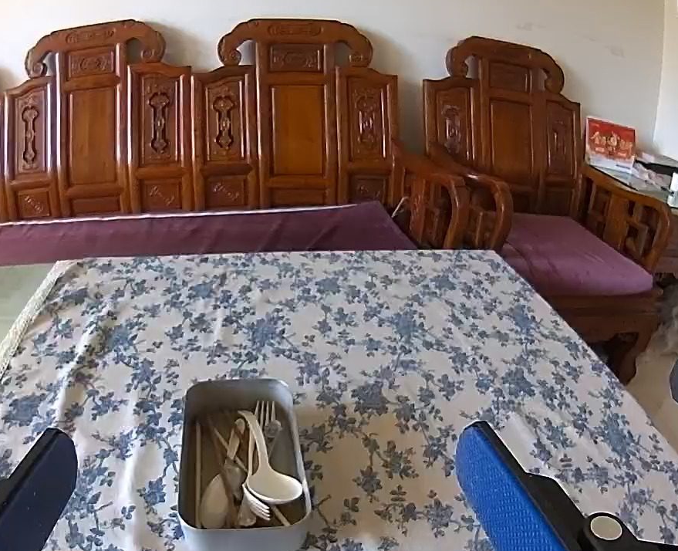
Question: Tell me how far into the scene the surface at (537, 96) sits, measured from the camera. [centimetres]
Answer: 166.6

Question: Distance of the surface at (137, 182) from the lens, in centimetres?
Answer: 149.1

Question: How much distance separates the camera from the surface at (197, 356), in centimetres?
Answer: 66.1

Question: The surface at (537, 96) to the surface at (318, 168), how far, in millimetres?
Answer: 927

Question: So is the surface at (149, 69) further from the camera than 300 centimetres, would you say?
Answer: No.

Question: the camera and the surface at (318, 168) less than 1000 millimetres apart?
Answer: No.

